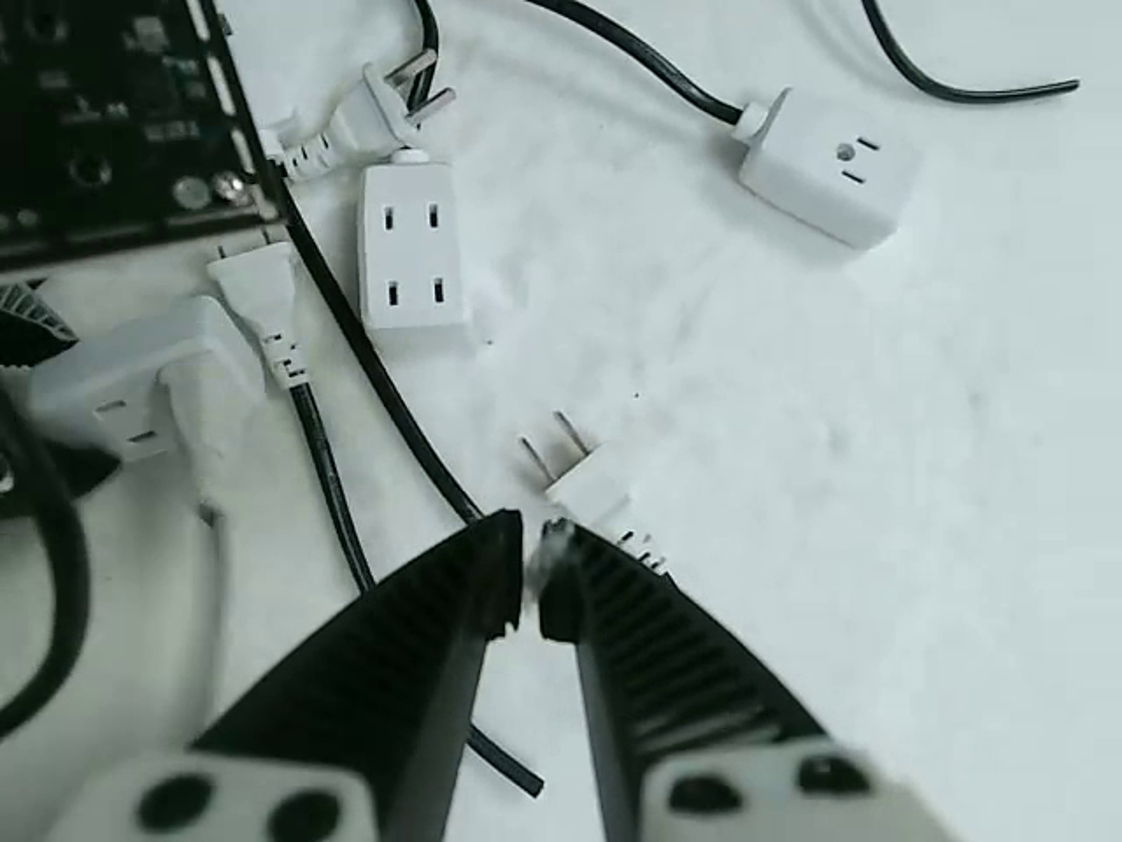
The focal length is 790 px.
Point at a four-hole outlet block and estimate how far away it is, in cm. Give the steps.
Position in the image: (412, 244)
Edge pixels: (357, 249), (459, 241)
Size in the image = √((459 - 357)² + (249 - 241)²) = 102 px
True size ≈ 2.7 cm
Depth = focal length × true size / size in the image = 790 × 2.7 / 102 = 20.9 cm
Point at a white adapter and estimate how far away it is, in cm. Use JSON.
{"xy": [130, 378], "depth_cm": 17.6}
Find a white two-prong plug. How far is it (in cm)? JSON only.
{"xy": [589, 478], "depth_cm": 21.7}
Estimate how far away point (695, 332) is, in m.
0.24
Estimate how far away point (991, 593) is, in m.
0.23
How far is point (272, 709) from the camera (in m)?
0.09
